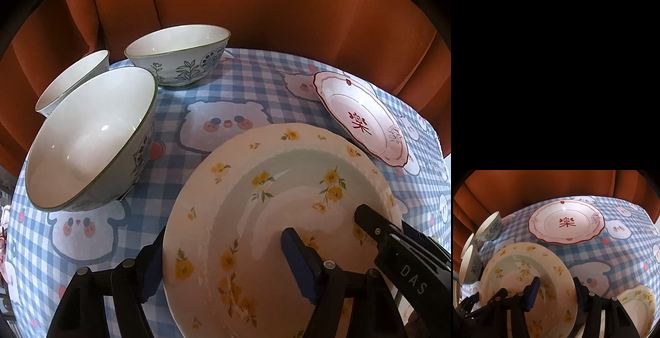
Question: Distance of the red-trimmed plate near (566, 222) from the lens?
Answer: 18.1 cm.

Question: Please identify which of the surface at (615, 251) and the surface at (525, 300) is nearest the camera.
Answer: The surface at (525, 300).

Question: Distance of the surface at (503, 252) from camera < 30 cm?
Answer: Yes.

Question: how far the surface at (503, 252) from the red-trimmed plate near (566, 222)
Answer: 15.8 cm.

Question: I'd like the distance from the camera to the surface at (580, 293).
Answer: 7.9 cm.

